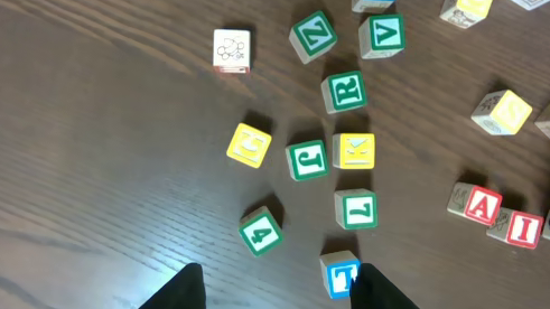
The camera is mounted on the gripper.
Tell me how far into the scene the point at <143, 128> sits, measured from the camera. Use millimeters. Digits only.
329
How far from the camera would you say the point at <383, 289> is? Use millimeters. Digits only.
77
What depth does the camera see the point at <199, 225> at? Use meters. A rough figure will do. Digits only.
0.34
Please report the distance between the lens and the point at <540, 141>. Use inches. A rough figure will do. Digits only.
14
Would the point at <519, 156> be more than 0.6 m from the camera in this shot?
No.
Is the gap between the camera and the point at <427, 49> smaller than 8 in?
No.
